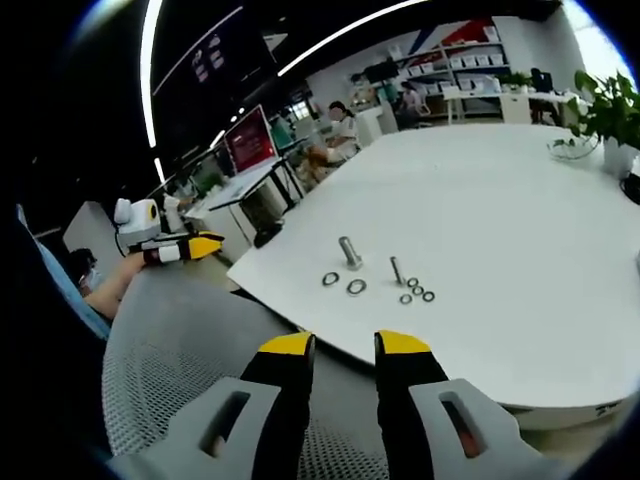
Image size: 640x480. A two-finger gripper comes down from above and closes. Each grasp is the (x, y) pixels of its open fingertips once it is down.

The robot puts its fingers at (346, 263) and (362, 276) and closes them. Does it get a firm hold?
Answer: No

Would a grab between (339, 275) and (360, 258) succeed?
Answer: No

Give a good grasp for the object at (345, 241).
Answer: [[339, 248], [360, 253]]

